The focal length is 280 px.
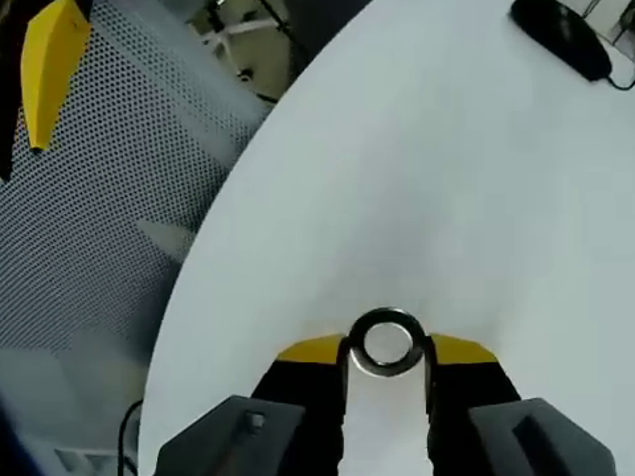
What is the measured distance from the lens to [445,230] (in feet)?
0.516

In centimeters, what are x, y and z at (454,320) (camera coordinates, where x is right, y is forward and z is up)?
(8.0, 14.9, -5.2)

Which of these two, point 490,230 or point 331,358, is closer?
point 331,358

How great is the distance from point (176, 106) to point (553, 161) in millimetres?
274

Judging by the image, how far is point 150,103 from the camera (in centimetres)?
15.4

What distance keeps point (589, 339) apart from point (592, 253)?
6.4 centimetres

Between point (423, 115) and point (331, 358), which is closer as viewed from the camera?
point (331, 358)

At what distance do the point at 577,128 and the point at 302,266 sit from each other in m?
0.234

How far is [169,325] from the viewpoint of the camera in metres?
0.210

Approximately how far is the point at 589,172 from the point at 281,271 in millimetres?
237

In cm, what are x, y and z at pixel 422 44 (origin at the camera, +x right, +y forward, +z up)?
(7.9, 17.6, 15.9)

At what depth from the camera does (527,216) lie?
0.465 ft

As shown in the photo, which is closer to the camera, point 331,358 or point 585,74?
point 331,358

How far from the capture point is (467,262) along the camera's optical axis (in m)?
0.151

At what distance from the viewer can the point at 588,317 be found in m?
0.118

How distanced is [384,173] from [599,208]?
166mm

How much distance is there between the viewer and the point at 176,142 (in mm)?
185

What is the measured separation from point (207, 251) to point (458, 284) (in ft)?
0.585

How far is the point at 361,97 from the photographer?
0.184 m

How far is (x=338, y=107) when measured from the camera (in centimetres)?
18.8

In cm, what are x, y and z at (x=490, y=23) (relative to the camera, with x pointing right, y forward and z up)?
(14.6, 16.0, 19.7)
